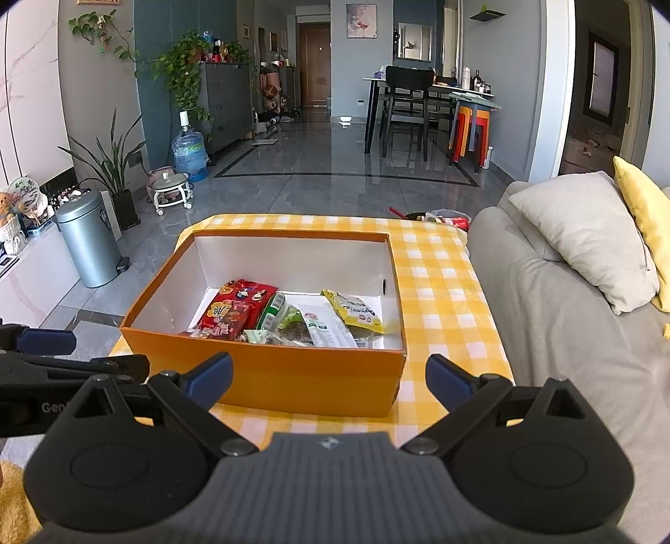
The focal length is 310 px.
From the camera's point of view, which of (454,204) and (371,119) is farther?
(371,119)

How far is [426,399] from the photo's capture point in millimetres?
345

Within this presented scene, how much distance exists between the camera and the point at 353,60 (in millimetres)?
3738

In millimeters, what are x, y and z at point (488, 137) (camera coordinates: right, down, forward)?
(1374, -1269, 2281)

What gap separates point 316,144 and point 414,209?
1794 mm

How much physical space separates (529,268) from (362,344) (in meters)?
0.474

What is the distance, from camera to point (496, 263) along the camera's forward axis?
28.18 inches

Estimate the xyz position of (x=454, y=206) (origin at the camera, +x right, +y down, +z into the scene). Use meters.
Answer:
(0.767, -0.469, 1.810)

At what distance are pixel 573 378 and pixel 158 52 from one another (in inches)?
115.28

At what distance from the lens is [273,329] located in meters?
0.422

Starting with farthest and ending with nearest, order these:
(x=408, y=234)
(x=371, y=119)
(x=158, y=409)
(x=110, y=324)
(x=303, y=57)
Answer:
(x=303, y=57)
(x=371, y=119)
(x=110, y=324)
(x=408, y=234)
(x=158, y=409)

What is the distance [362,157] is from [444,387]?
2836 mm

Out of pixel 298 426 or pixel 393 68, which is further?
pixel 393 68

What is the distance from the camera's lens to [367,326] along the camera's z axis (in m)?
0.405

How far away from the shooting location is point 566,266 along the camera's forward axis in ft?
1.884

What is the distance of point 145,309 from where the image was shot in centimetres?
32.8

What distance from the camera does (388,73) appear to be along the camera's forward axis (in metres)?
2.224

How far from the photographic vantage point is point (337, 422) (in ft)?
1.066

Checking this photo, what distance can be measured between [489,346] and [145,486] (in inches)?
17.78

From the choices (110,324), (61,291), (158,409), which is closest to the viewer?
(158,409)

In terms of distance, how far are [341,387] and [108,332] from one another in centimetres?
107.0

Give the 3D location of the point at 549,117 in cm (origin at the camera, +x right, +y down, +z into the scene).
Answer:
(152.4, -114.9, 156.7)

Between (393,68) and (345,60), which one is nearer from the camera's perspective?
(393,68)
